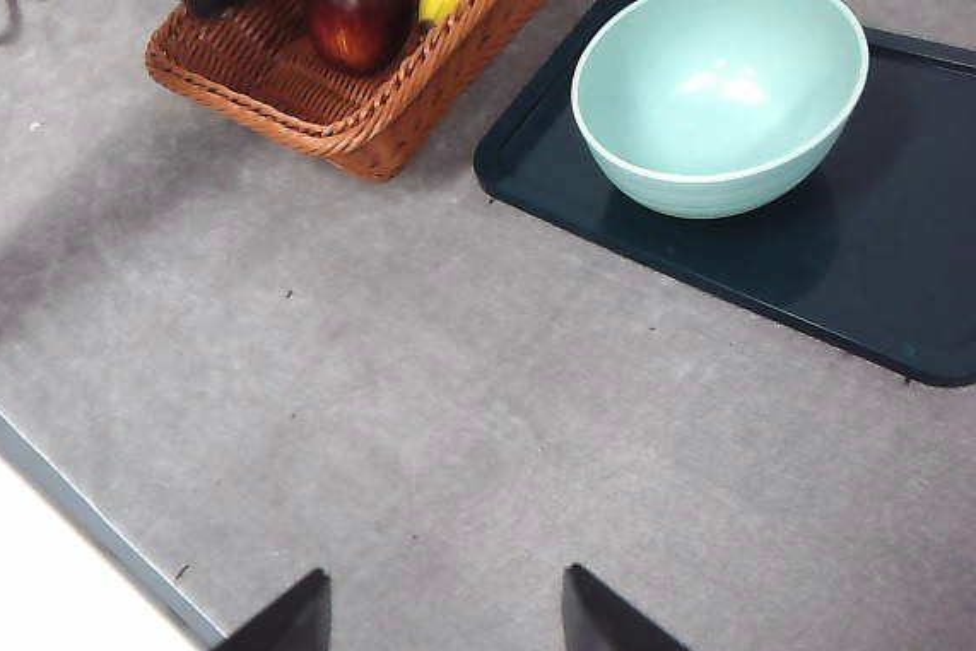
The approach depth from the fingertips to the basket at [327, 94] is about 41 cm.
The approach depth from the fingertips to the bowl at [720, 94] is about 31 cm.
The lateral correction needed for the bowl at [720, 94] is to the right.
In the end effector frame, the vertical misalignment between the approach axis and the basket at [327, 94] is 8 cm up.
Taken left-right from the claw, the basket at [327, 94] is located 7 cm left.
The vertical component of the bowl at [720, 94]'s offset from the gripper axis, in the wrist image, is 8 cm up.
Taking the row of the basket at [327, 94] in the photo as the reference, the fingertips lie below it.
